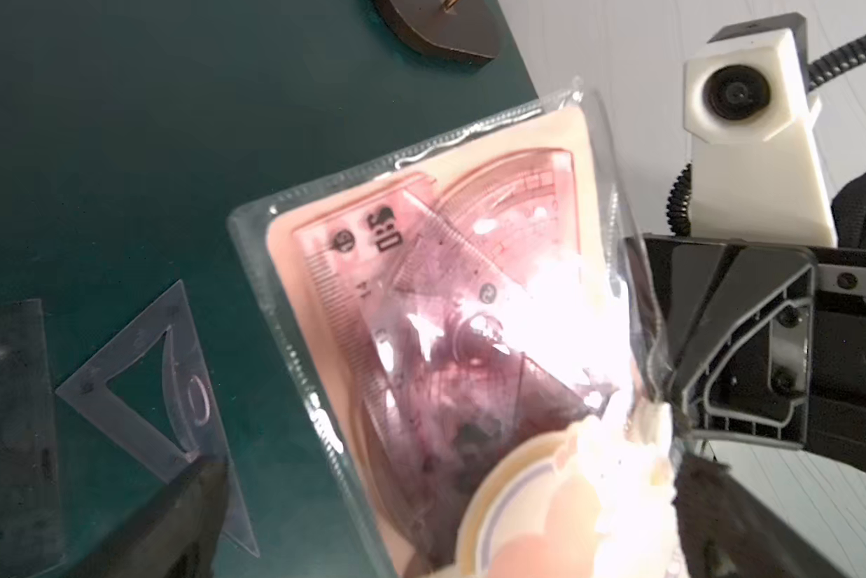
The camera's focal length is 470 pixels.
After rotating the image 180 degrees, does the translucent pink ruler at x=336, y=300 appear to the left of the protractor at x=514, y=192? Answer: No
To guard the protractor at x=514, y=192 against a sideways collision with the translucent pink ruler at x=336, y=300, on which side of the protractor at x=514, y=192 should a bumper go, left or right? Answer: Left
